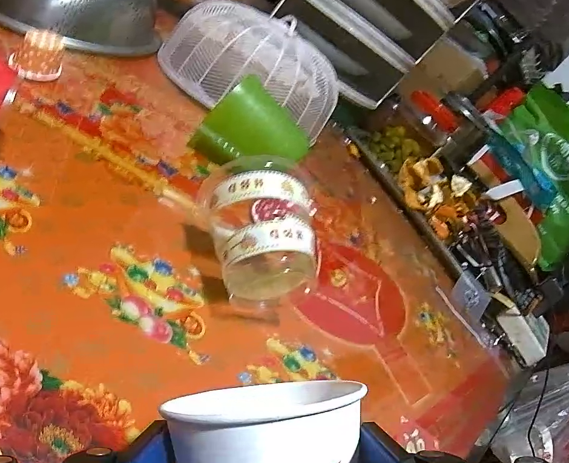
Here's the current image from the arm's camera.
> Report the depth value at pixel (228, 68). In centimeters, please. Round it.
Pixel (228, 68) sits about 44 centimeters away.
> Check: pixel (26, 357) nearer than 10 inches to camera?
yes
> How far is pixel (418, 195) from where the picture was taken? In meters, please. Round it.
Estimated at 0.61 meters.
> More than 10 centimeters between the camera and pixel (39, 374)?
yes
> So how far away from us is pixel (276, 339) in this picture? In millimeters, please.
The camera is 274 millimeters from pixel (276, 339).
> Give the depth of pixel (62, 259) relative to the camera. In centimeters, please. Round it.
Around 21 centimeters.
